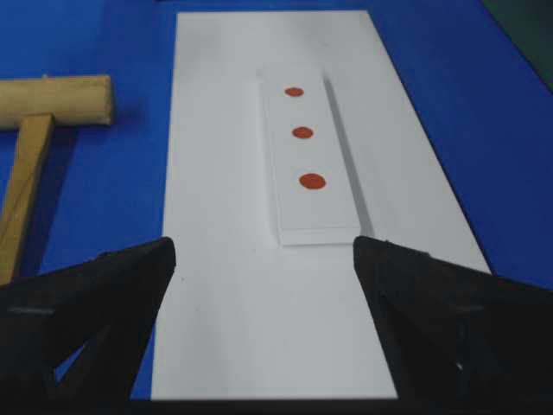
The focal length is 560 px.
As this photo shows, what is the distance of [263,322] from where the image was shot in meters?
0.354

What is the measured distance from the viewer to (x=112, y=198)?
434 millimetres

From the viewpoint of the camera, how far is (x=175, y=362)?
33.4 cm

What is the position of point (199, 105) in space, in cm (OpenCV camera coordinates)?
(-6.8, -10.3, 52.2)

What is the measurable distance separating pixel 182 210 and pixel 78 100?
139 millimetres

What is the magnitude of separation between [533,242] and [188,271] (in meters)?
0.250

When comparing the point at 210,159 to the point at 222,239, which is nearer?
the point at 222,239

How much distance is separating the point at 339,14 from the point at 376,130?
230 mm

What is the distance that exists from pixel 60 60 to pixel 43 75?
1.22 inches

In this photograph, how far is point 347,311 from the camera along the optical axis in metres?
0.361

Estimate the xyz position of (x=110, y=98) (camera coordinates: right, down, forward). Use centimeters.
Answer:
(-13.9, -10.0, 48.0)

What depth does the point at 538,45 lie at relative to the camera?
590mm

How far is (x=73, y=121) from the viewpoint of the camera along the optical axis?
48.2cm

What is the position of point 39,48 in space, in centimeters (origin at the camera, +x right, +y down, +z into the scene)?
(-24.8, -17.7, 59.5)

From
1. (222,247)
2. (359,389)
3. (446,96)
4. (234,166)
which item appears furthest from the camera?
(446,96)

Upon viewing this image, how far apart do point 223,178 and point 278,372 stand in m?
0.177

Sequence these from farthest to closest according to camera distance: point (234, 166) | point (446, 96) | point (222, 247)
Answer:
1. point (446, 96)
2. point (234, 166)
3. point (222, 247)

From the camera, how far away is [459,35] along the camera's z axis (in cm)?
63.3

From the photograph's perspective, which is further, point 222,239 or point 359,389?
point 222,239

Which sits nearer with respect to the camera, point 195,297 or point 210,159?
point 195,297

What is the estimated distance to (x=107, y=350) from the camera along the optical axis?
0.125m

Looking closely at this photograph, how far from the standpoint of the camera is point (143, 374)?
0.329 m

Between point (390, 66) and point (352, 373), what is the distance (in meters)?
0.359
